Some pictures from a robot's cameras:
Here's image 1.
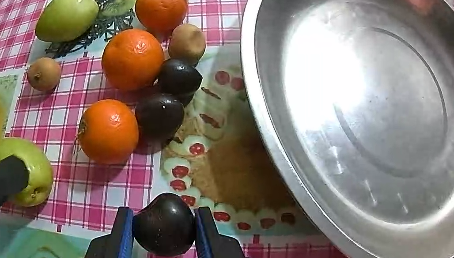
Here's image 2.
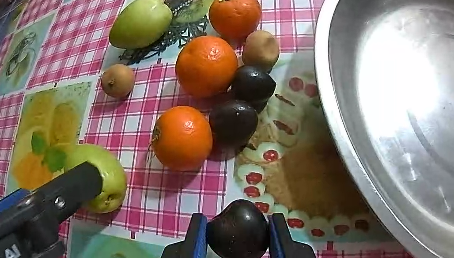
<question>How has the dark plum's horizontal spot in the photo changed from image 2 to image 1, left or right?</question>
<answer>left</answer>
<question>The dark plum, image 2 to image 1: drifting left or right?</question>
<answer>left</answer>
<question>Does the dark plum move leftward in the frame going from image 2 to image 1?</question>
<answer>yes</answer>
